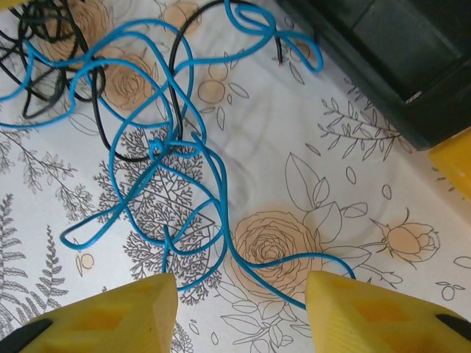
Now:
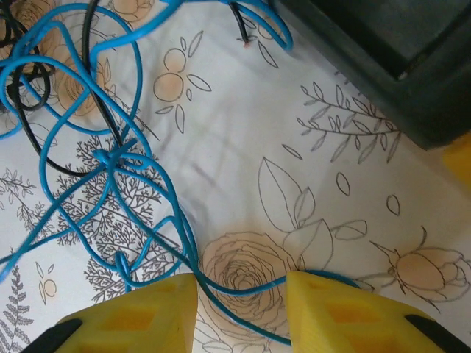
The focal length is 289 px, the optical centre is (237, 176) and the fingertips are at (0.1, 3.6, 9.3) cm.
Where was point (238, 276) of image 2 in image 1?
[266, 247]
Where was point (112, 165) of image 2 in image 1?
[164, 154]
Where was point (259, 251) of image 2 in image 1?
[283, 226]
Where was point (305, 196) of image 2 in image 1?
[322, 184]
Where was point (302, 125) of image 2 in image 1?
[322, 129]
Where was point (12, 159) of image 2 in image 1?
[54, 145]
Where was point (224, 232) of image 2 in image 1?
[255, 211]
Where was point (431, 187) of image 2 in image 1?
[413, 179]
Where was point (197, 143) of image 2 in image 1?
[234, 138]
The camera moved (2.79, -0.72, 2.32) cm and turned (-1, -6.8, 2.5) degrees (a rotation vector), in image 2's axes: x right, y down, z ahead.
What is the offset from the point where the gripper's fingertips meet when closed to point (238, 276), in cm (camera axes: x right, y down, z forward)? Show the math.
Same point in image 1: (266, 247)
Lens distortion: small
Without the rotation = (266, 247) rotated by (1, 6.8, -2.5) degrees = (304, 241)
Disparity in x = 304 - 238 = 66 px
Pixels from centre = 304 - 237 = 67 px
Depth = (focal length × move right - pixels from centre × move ahead) / disparity = (289 × 2.79 - 67 × 2.32) / 66 = (806.31 - 155.44) / 66 = 650.87 / 66 = 9.9 cm
Right of the camera = (x - centre x) × depth / focal length = (238 - 237) × 9.9 / 289 = 0.0 cm
Down from the camera = (y - centre y) × depth / focal length = (276 - 176) × 9.9 / 289 = 3.4 cm
From the fingertips = (right, down, depth) - fingertips = (0.0, 3.4, 9.9) - (0.1, 3.6, 9.3) = (-0.1, -0.2, 0.6) cm
Between the fingers? maybe
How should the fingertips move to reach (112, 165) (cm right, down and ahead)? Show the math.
Same point in image 1: (164, 154)
Lens distortion: small
Without the rotation = (164, 154) rotated by (1, 6.8, -2.5) degrees = (199, 152)
Disparity in x = 199 - 112 = 87 px
Pixels from centre = 199 - 237 = -38 px
Depth = (focal length × move right - pixels from centre × move ahead) / disparity = (289 × 2.79 - (-38) × 2.32) / 87 = (806.31 - (-88.16)) / 87 = 894.47 / 87 = 10.3 cm
Right of the camera = (x - centre x) × depth / focal length = (112 - 237) × 10.3 / 289 = -4.5 cm
Down from the camera = (y - centre y) × depth / focal length = (165 - 176) × 10.3 / 289 = -0.4 cm
From the fingertips = (right, down, depth) - fingertips = (-4.5, -0.4, 10.3) - (0.1, 3.6, 9.3) = (-4.6, -4.0, 1.0) cm
Between the fingers? no
